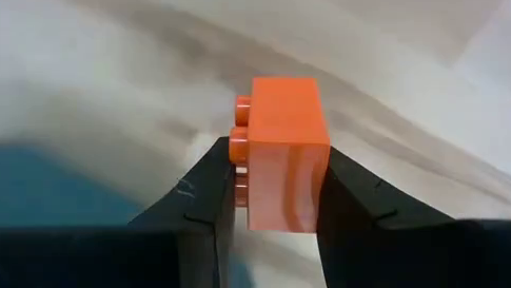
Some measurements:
need width of the orange block located at (x=279, y=154)
1. 50 mm
2. 35 mm
3. 24 mm
-> 3
i need the depth for the orange block located at (x=279, y=154)
1. 151 mm
2. 81 mm
3. 282 mm
-> 2
What is the longest measurement of the orange block located at (x=279, y=154)?
1. 11 mm
2. 43 mm
3. 21 mm
-> 2
